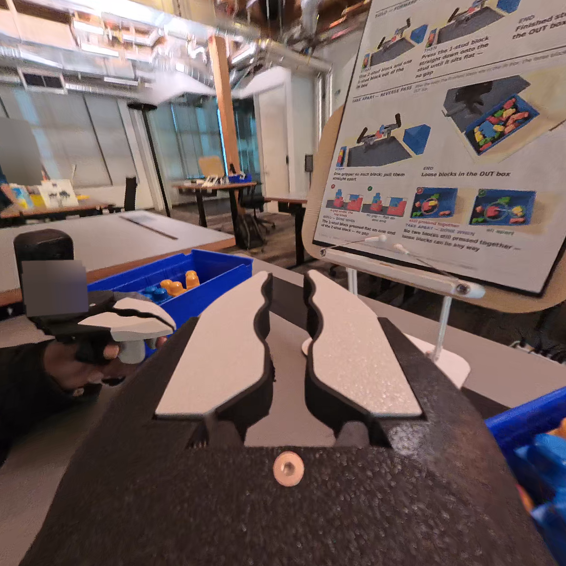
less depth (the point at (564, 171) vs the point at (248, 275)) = point at (564, 171)
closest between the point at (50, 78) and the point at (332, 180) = point at (332, 180)
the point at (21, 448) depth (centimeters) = 30.6
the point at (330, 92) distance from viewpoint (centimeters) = 467.7
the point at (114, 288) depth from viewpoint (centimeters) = 53.8
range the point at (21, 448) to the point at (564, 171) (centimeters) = 63.6
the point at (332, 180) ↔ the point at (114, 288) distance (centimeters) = 48.2
